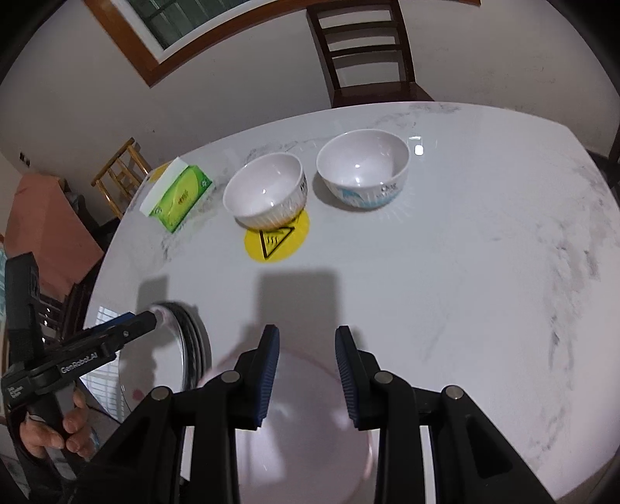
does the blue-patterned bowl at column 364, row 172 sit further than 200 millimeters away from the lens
Yes
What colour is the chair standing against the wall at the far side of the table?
Dark reddish brown
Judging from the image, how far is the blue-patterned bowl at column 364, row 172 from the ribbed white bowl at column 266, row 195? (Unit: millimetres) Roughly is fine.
153 millimeters
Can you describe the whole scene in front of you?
You are looking down at a white marble-patterned table with two white bowls, a round warning sticker, a green packet and a large pale pink round dish on it. Your dark gripper fingers reach in from the bottom, and at the left a person's hand holds another black device. Chairs stand around the table, and a wood-framed window is set in the wall behind.
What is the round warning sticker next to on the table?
The round warning sticker is next to the left one of the two white bowls, partly beneath it.
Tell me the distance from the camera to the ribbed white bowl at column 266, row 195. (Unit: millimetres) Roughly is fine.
353 millimeters
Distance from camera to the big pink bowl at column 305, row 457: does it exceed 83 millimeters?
Yes
